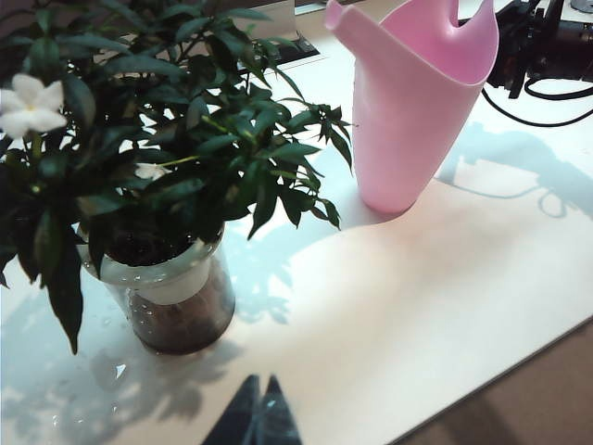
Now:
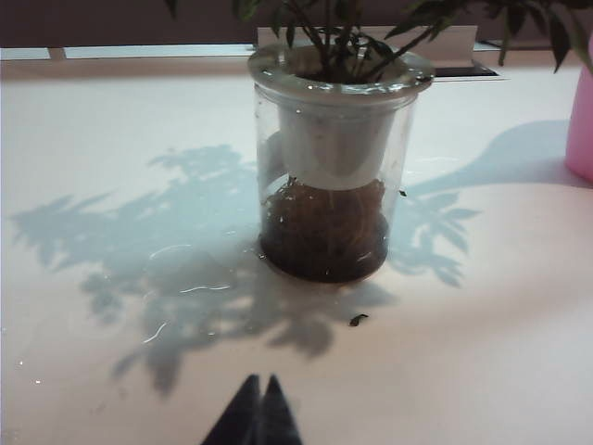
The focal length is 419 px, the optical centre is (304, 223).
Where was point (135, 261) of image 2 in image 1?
[38, 377]
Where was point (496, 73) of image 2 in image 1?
[317, 51]
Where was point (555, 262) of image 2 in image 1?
[350, 280]
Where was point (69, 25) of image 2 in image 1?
out of view
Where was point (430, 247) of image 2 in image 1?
[266, 291]
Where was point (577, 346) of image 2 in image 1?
[359, 351]
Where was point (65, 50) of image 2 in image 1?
out of view
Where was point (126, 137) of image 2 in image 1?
out of view
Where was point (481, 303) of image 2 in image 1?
[301, 334]
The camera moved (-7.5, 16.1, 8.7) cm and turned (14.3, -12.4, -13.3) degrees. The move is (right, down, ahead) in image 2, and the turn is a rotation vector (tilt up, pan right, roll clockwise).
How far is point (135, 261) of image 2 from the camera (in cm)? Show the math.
Match in image 1: (38, 377)
Lens distortion: small
Without the rotation = (38, 377) rotated by (-14.3, 12.4, 13.3) degrees = (92, 424)
Parallax in y = 424 − 261 = 163 px
Pixels from centre = 424 − 223 = 201 px
Depth = (focal length × move down − pixels from centre × move ahead) ÷ parallax = (419 × 16.1 − 201 × 8.7) ÷ 163 = (6745.9 − 1748.7) ÷ 163 = 4997.2 ÷ 163 = 30.7 cm
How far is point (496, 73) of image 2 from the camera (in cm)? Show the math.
Match in image 1: (317, 51)
Lens distortion: small
Without the rotation = (317, 51) rotated by (-14.3, 12.4, 13.3) degrees = (432, 177)
Parallax in y = 177 − 73 = 104 px
Pixels from centre = 177 − 223 = -46 px
Depth = (focal length × move down − pixels from centre × move ahead) ÷ parallax = (419 × 16.1 − (-46) × 8.7) ÷ 104 = (6745.9 − (-400.2)) ÷ 104 = 7146.1 ÷ 104 = 68.7 cm
